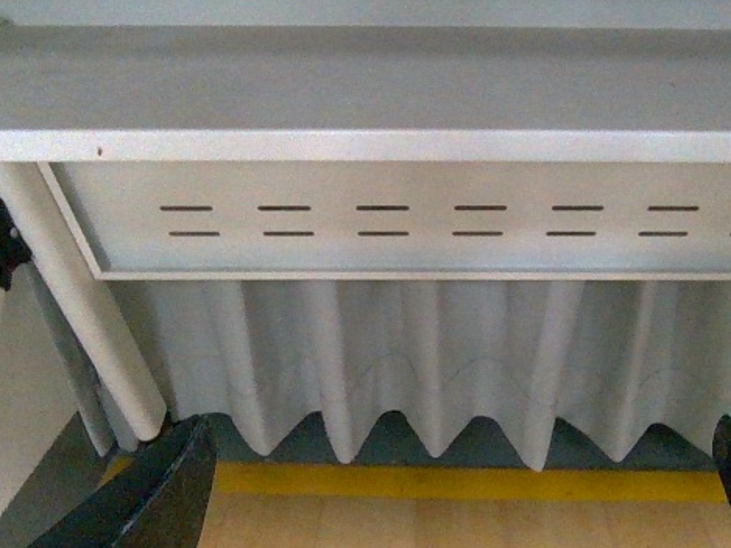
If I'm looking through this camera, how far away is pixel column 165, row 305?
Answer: Depth: 73.0 cm.
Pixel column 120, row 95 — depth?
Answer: Roughly 43.9 cm.
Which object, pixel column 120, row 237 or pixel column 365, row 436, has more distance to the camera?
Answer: Pixel column 365, row 436 is the more distant one.
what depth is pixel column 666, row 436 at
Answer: Roughly 77.6 cm from the viewpoint.
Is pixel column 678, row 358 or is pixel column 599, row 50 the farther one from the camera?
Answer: Pixel column 678, row 358 is farther.
